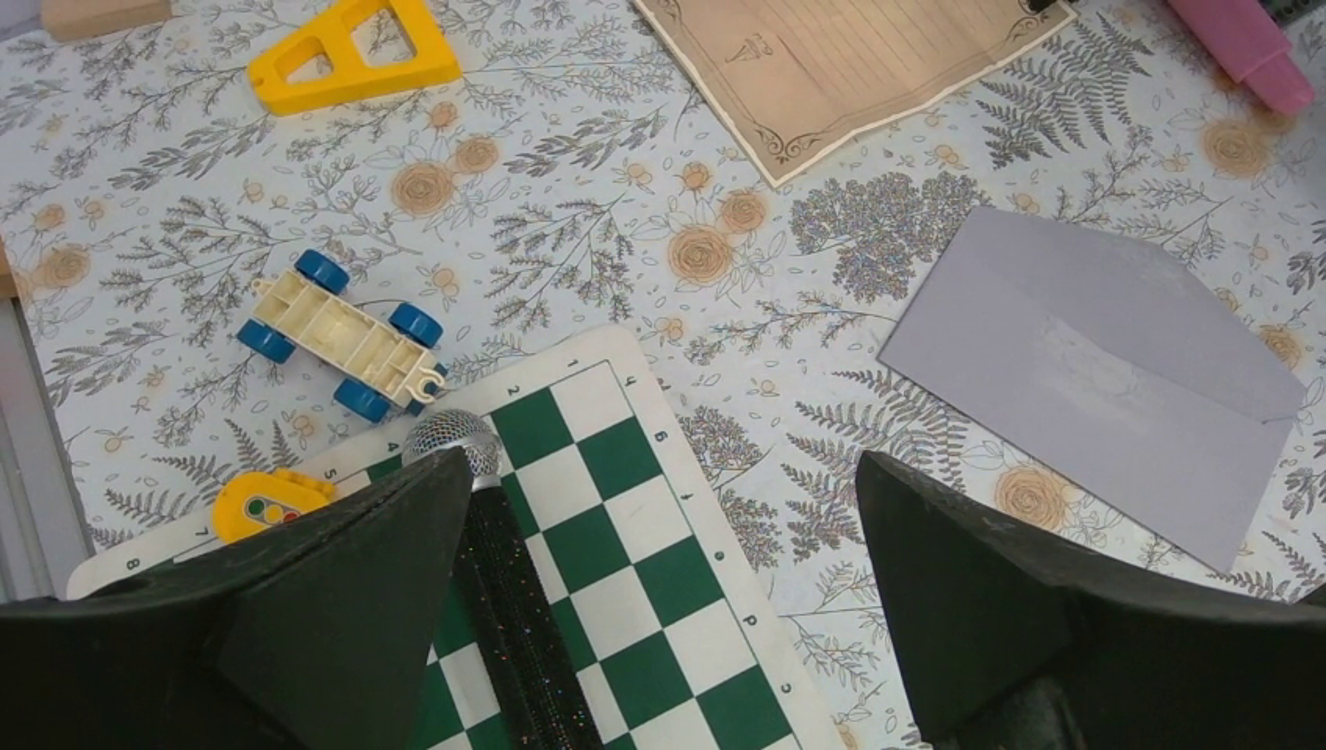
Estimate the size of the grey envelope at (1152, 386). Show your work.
Actual size ≈ 21.9 cm
Edges: (943, 256), (1274, 463)
Apparent size = √((1274 - 943)² + (463 - 256)²) = 390 px
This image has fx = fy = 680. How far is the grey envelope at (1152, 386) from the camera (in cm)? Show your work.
Depth = focal length · actual size / apparent size = 680 · 21.9 / 390 = 38.2 cm
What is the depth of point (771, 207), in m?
0.426
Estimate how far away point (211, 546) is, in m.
0.361
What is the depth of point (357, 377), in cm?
34.6
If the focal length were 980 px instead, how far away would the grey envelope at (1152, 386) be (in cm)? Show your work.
Depth = focal length · actual size / apparent size = 980 · 21.9 / 390 = 55.0 cm
